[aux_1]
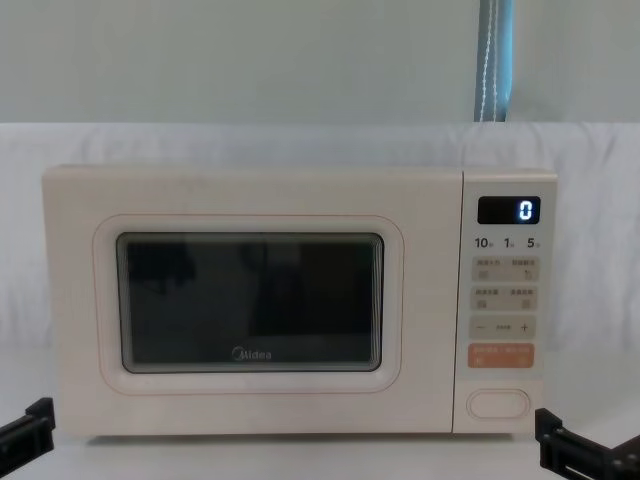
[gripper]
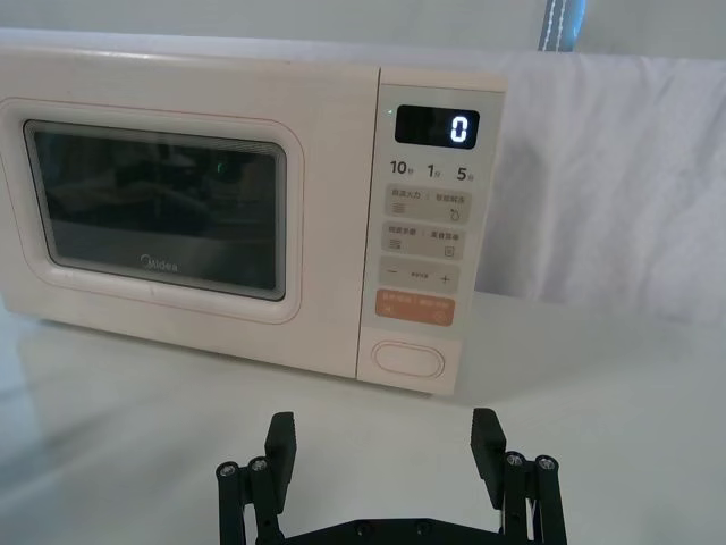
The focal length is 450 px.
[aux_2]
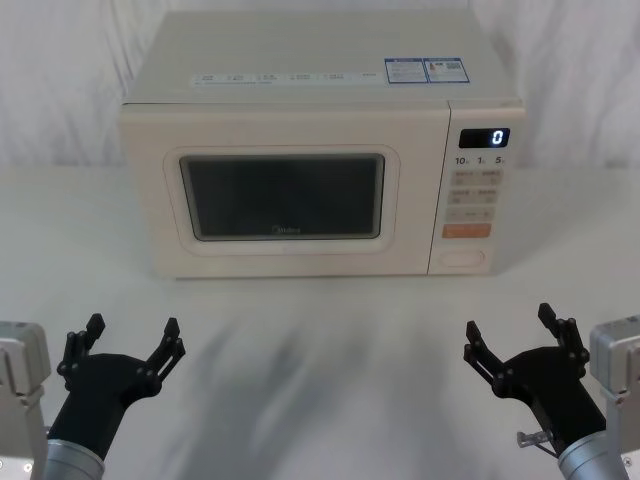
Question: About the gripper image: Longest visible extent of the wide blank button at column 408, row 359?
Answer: 5.8 cm.

